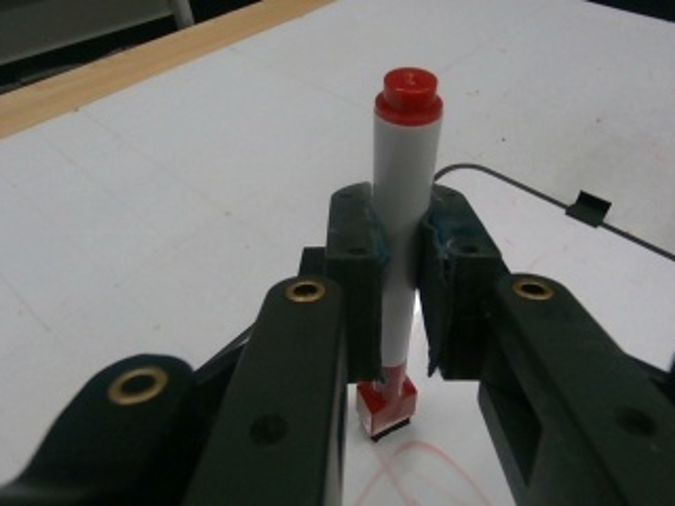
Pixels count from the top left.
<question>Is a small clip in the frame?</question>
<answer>Yes.</answer>
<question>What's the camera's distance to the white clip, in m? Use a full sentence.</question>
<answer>The camera can't see the white clip from here.</answer>
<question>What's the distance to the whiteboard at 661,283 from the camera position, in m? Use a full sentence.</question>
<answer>The range from the camera to the whiteboard at 661,283 is 0.186 metres.</answer>
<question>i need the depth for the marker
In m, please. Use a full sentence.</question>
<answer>The range from the camera to the marker is 0.096 metres.</answer>
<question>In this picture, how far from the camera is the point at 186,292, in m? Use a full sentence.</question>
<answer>The scene depth at the point at 186,292 is 0.199 metres.</answer>
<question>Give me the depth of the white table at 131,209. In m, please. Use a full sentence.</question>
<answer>The white table at 131,209 has a depth from the camera of 0.236 metres.</answer>
